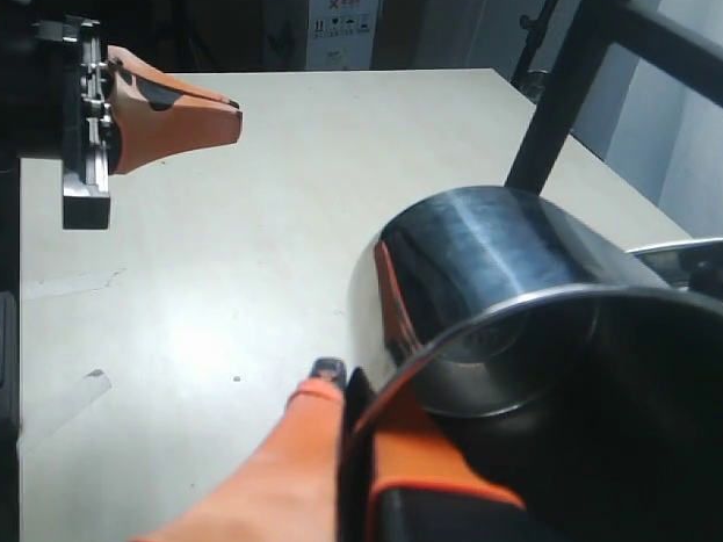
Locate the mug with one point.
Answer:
[498,253]

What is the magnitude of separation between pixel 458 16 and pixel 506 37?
0.847 feet

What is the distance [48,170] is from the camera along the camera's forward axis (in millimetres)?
549

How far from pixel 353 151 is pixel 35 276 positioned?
0.364m

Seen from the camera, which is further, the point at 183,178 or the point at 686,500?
the point at 183,178

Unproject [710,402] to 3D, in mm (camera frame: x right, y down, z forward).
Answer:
(71, 27, 119)

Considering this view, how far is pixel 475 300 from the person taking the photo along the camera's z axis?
0.090 m

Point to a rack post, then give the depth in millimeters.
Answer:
(564, 98), 167 millimeters

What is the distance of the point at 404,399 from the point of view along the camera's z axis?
9.6 cm

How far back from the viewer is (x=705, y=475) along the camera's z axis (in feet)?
0.401

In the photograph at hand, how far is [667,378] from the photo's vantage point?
129 millimetres

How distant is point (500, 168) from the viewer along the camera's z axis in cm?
70.2

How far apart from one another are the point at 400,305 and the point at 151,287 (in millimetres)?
401

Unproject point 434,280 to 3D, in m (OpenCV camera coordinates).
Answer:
(0.013, 0.002, 0.101)

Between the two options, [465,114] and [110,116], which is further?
[465,114]

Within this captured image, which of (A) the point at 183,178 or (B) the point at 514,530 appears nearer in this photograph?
(B) the point at 514,530

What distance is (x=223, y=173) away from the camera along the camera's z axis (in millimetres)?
597

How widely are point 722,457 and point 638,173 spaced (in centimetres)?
76.0

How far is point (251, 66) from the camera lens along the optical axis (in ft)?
6.919
